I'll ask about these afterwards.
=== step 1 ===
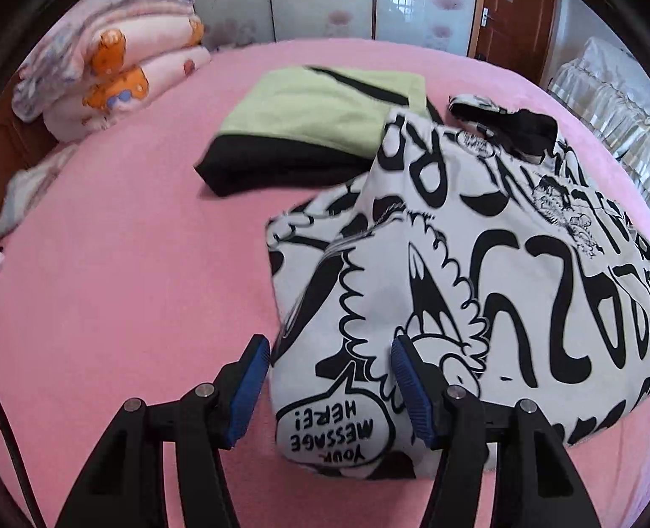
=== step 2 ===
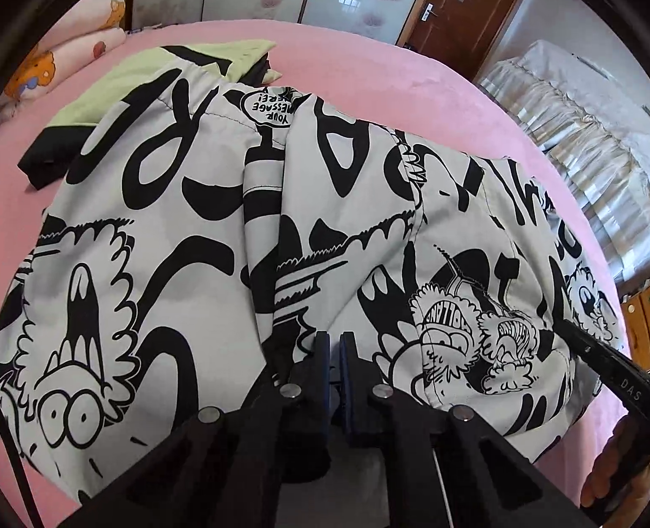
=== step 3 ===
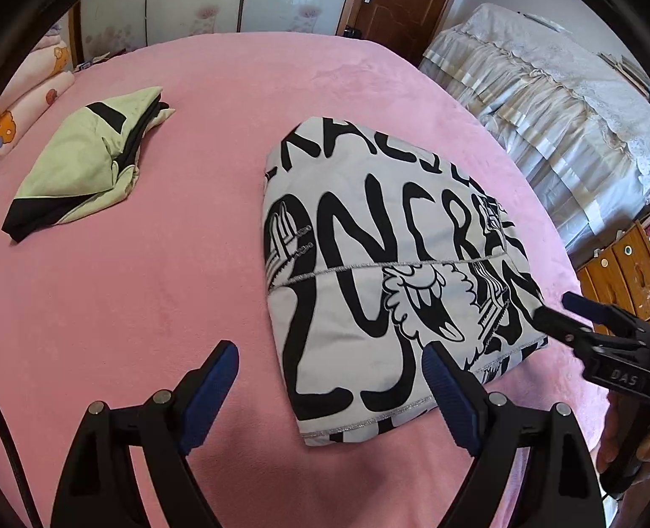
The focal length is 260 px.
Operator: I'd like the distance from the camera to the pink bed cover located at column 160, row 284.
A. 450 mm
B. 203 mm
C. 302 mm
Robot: B
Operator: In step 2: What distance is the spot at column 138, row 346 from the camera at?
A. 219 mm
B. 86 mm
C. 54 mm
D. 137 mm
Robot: B
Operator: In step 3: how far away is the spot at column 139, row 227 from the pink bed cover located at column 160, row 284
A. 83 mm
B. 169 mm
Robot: A
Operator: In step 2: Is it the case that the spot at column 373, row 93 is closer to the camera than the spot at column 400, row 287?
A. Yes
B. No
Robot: B
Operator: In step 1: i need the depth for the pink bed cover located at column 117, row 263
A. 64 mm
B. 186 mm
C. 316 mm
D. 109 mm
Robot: B
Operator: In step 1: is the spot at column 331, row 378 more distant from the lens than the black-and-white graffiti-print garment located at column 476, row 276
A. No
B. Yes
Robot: A
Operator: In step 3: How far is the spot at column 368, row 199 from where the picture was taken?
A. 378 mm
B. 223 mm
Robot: B
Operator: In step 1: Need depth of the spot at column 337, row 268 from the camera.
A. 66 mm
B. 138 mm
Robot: B
